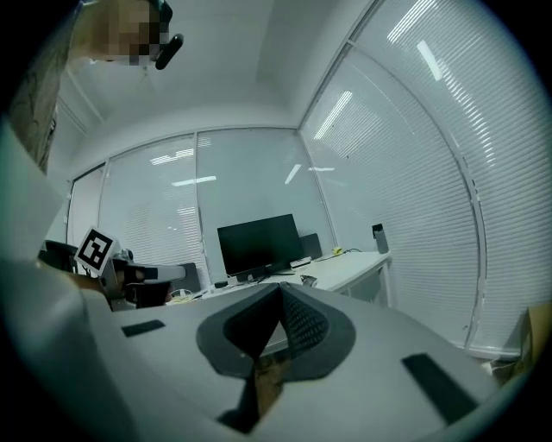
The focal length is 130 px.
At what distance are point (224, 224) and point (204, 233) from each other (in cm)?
18.8

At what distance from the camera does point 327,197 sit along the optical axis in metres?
1.37

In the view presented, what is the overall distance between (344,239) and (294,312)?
1336 mm

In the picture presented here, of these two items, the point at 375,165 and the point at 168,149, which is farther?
the point at 168,149

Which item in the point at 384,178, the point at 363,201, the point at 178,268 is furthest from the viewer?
the point at 363,201

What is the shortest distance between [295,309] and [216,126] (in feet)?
5.91

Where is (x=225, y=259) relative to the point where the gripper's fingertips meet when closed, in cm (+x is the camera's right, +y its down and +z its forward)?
(-37.3, 23.2, 77.0)

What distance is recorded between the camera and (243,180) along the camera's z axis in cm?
122.7

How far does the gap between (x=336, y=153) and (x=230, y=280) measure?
146.2 cm

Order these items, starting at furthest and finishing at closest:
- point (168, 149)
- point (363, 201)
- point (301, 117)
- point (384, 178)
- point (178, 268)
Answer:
point (301, 117), point (168, 149), point (363, 201), point (384, 178), point (178, 268)

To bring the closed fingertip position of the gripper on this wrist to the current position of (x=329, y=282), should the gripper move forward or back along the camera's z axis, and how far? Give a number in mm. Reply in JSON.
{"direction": "forward", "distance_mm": 504}

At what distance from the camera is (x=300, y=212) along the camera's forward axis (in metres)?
1.31

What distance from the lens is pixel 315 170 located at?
146.0 cm

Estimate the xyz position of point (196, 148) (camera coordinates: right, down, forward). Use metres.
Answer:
(-0.879, -0.754, 1.160)

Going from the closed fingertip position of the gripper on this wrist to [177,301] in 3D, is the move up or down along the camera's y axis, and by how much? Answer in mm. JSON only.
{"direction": "down", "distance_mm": 551}

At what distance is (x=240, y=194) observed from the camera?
3.900ft

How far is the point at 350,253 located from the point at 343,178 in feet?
2.24

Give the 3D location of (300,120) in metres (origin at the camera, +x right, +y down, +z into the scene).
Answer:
(0.282, -1.276, 1.435)

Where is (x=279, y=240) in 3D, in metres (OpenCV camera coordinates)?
(0.003, 0.166, 1.026)

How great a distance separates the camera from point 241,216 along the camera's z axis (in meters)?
1.15

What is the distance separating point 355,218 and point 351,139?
67.7 centimetres

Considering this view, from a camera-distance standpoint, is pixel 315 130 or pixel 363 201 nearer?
pixel 363 201

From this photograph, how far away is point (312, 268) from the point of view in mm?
953

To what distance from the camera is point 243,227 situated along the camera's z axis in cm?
97.0

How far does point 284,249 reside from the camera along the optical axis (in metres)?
1.02

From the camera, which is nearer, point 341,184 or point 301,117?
point 341,184

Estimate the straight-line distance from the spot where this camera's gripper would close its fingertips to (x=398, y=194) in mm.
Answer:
982
